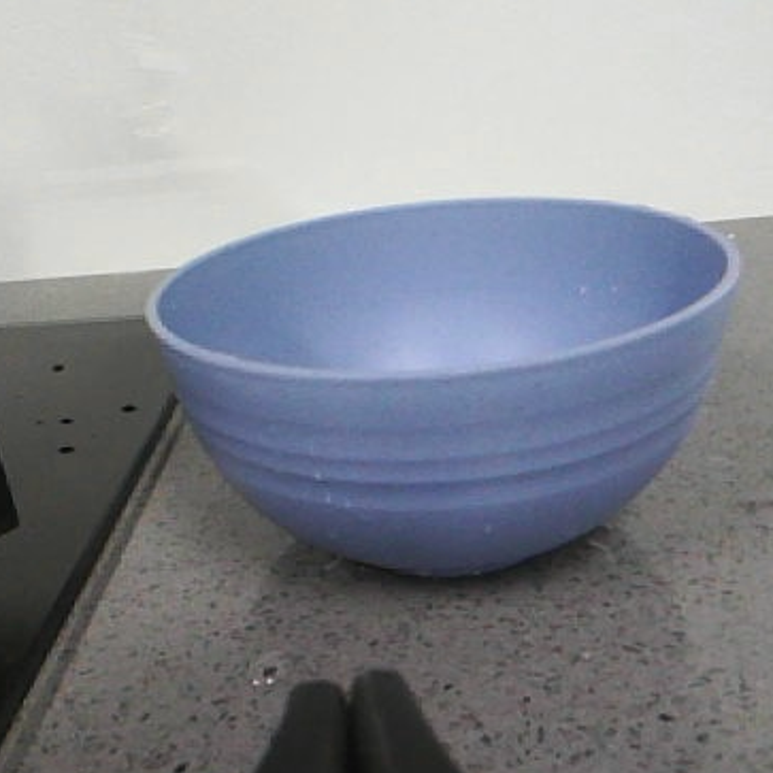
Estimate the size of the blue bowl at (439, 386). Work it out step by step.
Physical size ≈ 12.1 cm
Opposite edges: (181, 400), (709, 375)
Size in pixels = sqrt((709 - 181)^2 + (400 - 375)^2) = 529 px
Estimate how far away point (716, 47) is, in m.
0.54
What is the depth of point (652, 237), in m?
0.30
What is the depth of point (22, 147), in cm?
55.7
